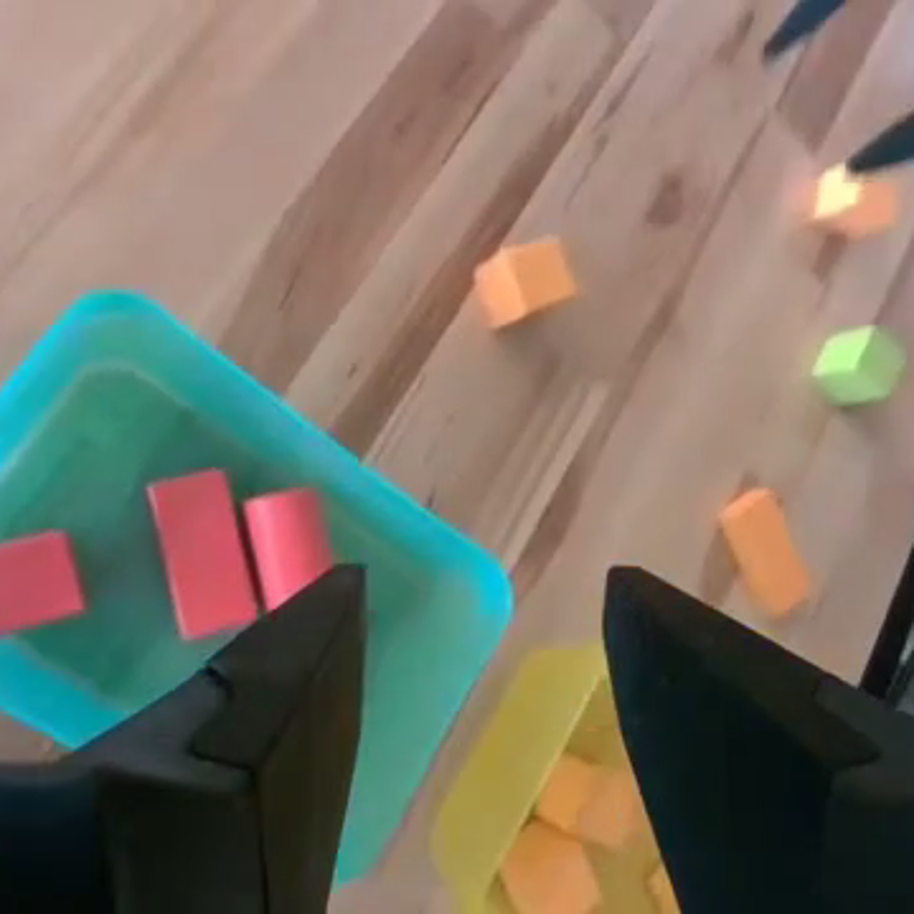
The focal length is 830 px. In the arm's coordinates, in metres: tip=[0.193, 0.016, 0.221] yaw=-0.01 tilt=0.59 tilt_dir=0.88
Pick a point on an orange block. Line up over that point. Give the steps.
Orange block: at (755, 519)
Spot straight below the gripper: (223, 569)
Error right in the image: about 0.276 m
Error up in the image: about 0.024 m
Image right, in the arm's axes = (cos(yaw), sin(yaw)) = (cos(-0.01), sin(-0.01)) = (1.000, -0.010)
Image up, in the arm's axes = (-sin(yaw), cos(yaw)) = (0.010, 1.000)
Move = error right * image right + error up * image up = 0.276 * (1.000, -0.010) + 0.024 * (0.010, 1.000) = (0.276, 0.021) m
Goal = tip + move = (0.193, 0.016) + (0.276, 0.021) = (0.469, 0.037) m
Distance to move = sqrt(0.276^2 + 0.021^2) = 0.277 m
Lined up before moving (within 0.02 m)? 0.277 >= 0.02, so no
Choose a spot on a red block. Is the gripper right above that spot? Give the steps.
Red block: at (26, 580)
Spot straight below the gripper: (223, 569)
Error right in the image: about -0.068 m
Error up in the image: about -0.003 m
Image right, in the arm's axes = (cos(yaw), sin(yaw)) = (cos(-0.01), sin(-0.01)) = (1.000, -0.010)
Image up, in the arm's axes = (-sin(yaw), cos(yaw)) = (0.010, 1.000)
Move = error right * image right + error up * image up = -0.068 * (1.000, -0.010) + (-0.003) * (0.010, 1.000) = (-0.068, -0.002) m
Goal = tip + move = (0.193, 0.016) + (-0.068, -0.002) = (0.125, 0.014) m
Distance to move = sqrt((-0.068)^2 + (-0.002)^2) = 0.068 m
Lined up (within 0.02 m)? 0.068 >= 0.02, so no
